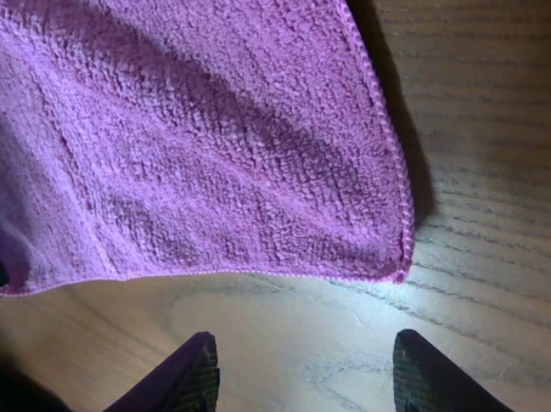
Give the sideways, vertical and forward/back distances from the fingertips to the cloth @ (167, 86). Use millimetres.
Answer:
left: 48 mm, up: 55 mm and forward: 75 mm
